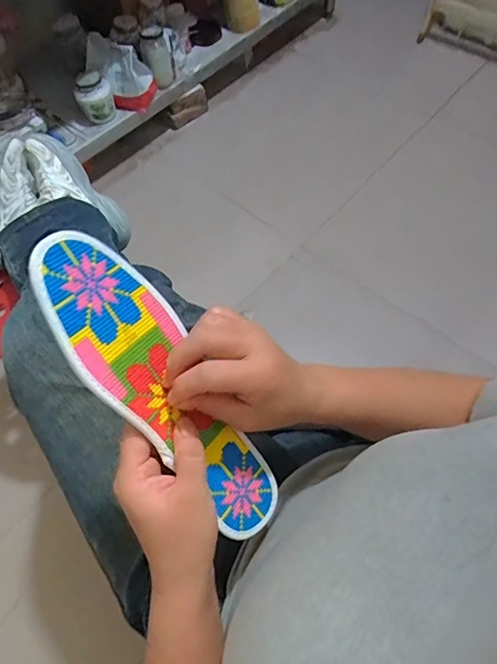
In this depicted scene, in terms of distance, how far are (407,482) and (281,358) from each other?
0.112 metres

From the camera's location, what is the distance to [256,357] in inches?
11.44

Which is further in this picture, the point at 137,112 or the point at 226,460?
the point at 137,112

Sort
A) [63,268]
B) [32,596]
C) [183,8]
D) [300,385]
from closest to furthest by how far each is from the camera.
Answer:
[63,268], [300,385], [32,596], [183,8]

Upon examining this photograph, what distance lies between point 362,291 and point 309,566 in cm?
121.7

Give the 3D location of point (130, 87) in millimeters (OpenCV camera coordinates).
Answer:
(-358, -737, 1319)

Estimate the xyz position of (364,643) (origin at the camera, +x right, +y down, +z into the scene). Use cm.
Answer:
(5.8, 15.5, 21.7)

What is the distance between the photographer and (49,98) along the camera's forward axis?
56.72 inches

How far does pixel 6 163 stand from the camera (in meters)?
0.756

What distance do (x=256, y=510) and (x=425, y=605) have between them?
0.459 feet

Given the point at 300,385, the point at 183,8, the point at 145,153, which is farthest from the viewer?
the point at 145,153

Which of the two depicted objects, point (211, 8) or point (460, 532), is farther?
point (211, 8)

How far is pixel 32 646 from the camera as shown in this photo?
3.087 ft

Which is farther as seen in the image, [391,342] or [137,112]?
[391,342]

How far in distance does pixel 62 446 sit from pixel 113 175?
53.07 inches

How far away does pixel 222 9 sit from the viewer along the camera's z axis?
1421 mm

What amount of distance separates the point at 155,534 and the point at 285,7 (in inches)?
66.10

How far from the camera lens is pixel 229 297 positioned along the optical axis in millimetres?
1858

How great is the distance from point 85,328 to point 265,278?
1.507 m

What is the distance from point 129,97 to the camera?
1.339 meters

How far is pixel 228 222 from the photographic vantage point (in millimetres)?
1704

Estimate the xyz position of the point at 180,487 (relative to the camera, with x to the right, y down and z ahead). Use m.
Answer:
(-0.044, 0.100, 0.280)

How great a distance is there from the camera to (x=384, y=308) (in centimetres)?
137.5
